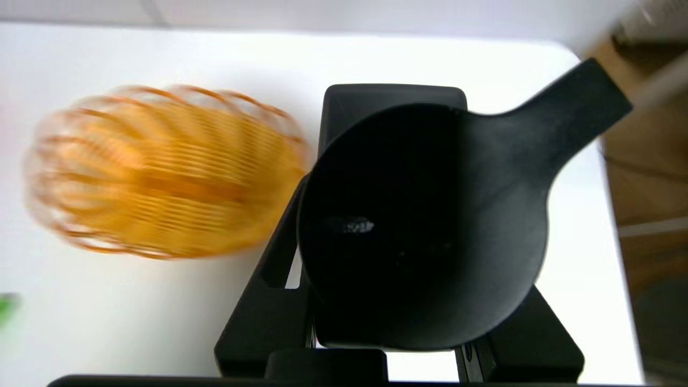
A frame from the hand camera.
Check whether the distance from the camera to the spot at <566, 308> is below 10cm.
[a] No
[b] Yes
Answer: a
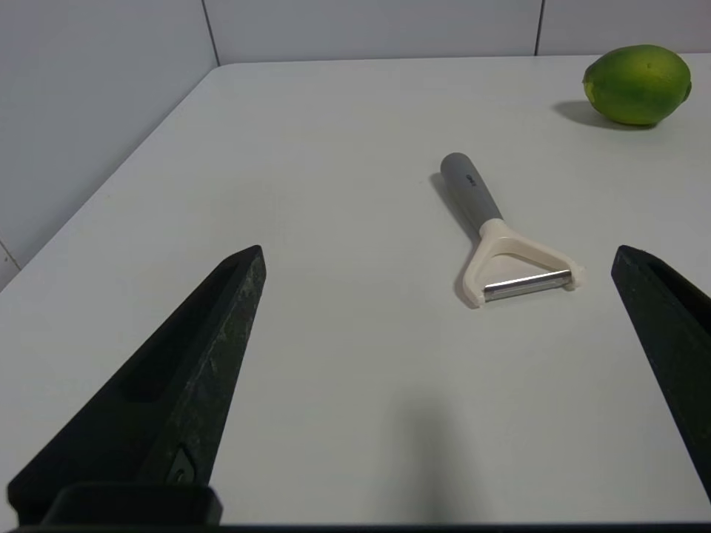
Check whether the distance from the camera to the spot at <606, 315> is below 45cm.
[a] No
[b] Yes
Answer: b
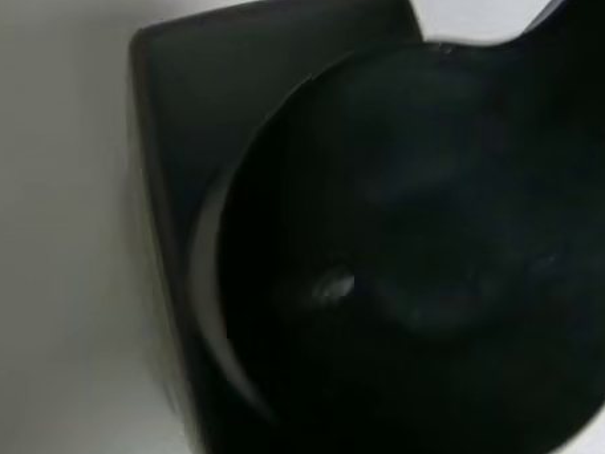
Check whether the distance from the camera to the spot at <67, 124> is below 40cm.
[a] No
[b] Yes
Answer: b
